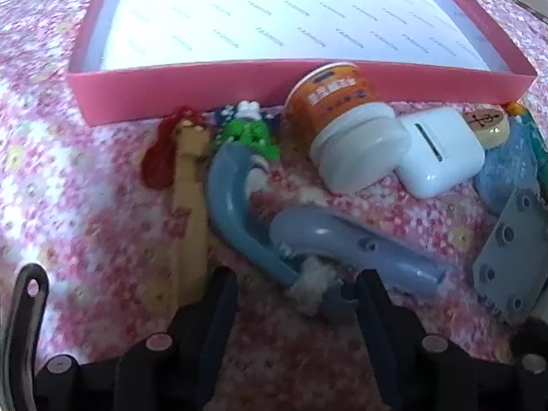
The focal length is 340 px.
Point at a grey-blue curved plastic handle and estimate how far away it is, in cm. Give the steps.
Position in the image: (302, 229)
Edges: (352, 266), (366, 225)
Apparent size = √((366 - 352)² + (266 - 225)²) = 43 px
Actual size ≈ 1.5 cm
Distance from the camera = focal length · actual size / apparent size = 340 · 1.5 / 43 = 11.9 cm
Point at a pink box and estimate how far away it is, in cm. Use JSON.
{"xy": [245, 69], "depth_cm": 14.0}
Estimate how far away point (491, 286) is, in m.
0.130
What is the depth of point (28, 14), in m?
0.196
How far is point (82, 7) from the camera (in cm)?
19.5
